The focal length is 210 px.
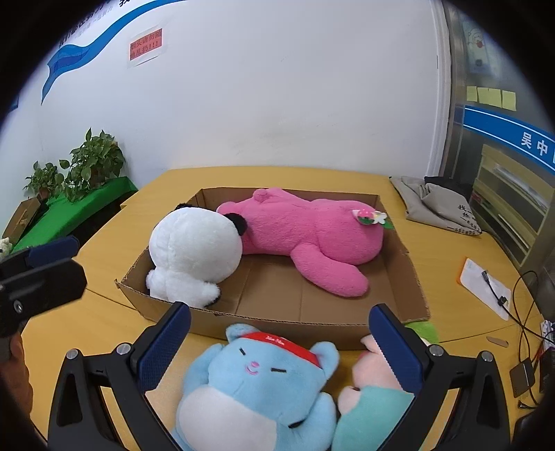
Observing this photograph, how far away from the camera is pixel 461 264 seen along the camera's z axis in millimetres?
380

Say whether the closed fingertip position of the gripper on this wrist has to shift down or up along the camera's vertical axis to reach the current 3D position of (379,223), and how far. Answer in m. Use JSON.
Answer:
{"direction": "up", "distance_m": 0.061}

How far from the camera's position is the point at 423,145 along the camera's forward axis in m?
0.74

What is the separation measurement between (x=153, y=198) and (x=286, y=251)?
23.54 inches

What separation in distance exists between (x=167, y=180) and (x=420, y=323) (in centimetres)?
99.7

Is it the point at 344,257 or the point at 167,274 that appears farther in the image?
the point at 344,257

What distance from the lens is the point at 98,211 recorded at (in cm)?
84.9

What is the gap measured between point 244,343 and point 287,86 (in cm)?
87.8

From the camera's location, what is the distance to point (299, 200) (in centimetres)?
40.1

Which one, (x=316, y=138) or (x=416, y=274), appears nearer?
(x=416, y=274)

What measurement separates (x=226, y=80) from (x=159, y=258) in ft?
2.67

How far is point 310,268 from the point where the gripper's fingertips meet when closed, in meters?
0.22

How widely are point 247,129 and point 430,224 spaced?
79.0 cm

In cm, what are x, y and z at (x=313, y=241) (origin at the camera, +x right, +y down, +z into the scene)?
(5.8, 0.4, 36.1)

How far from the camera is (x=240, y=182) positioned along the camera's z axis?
0.76 meters

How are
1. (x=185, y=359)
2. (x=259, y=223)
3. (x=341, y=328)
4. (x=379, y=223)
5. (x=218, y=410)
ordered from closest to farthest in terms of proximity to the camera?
(x=218, y=410), (x=341, y=328), (x=185, y=359), (x=379, y=223), (x=259, y=223)

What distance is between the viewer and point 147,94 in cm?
72.7

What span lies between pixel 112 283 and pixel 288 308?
14.94 inches

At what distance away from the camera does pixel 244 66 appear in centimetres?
65.5

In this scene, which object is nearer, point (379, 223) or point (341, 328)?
point (341, 328)

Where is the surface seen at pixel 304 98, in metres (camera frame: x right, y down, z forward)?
(0.100, -0.564, 0.720)

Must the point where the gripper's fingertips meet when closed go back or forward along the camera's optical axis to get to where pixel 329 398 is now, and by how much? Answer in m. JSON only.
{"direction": "forward", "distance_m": 0.040}

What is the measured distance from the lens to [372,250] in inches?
13.27

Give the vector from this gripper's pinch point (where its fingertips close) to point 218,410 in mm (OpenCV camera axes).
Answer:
(-53, 110, 4)

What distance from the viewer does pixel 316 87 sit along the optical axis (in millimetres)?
687

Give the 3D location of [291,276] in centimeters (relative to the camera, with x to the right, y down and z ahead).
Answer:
(2.3, 6.8, 37.7)

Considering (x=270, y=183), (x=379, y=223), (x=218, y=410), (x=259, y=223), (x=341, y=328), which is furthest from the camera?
(x=270, y=183)
